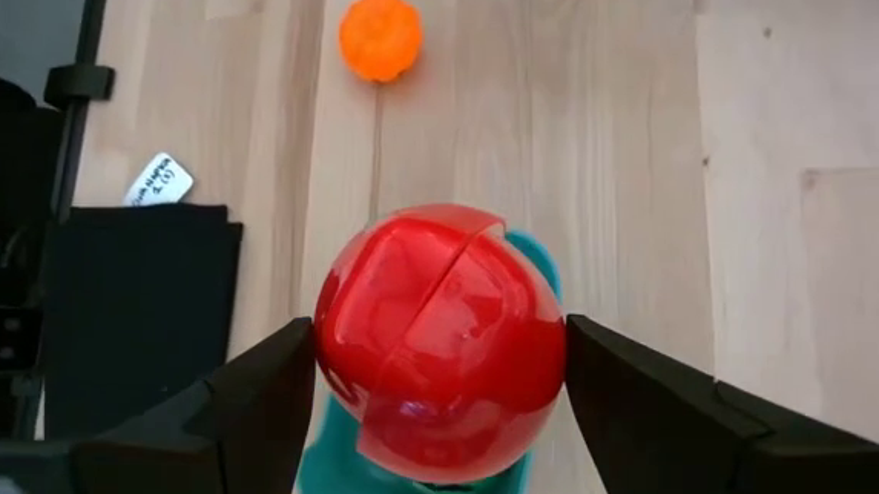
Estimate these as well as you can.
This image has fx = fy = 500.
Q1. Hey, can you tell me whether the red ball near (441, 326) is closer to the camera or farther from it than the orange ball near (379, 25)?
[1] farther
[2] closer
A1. [2]

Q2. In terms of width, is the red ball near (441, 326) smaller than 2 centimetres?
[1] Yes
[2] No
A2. [2]

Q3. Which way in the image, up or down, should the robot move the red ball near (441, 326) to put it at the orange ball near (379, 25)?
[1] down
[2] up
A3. [2]

